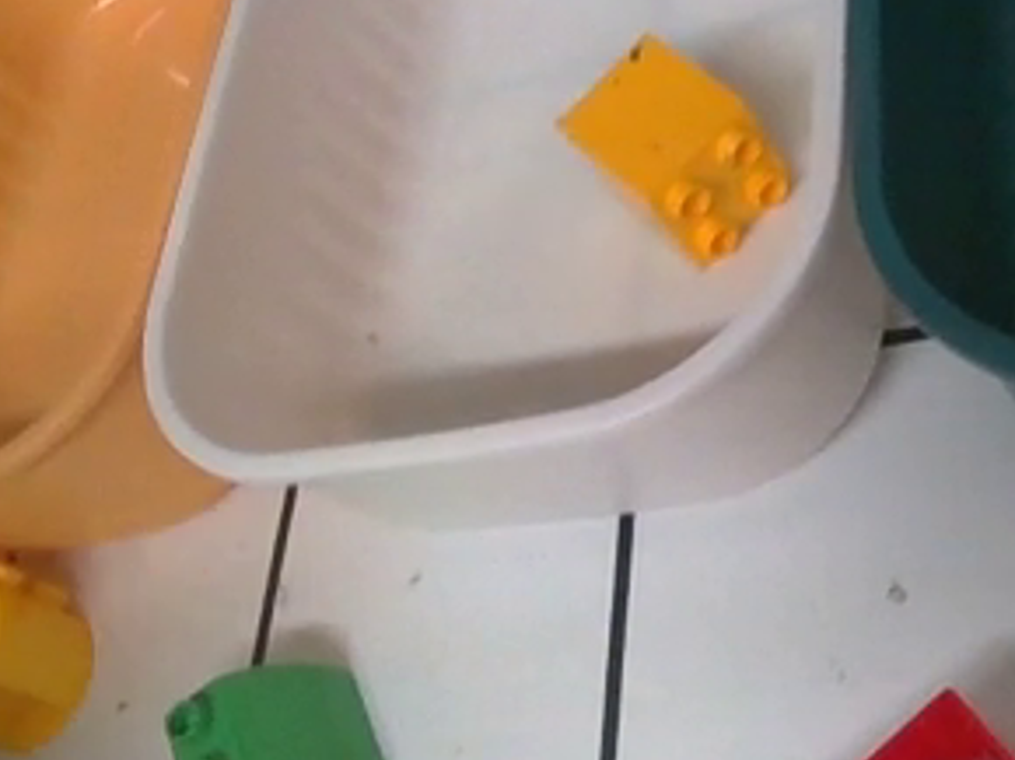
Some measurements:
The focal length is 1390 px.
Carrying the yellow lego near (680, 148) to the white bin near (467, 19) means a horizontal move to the left in the frame.
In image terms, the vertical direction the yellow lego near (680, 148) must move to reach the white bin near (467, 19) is up.
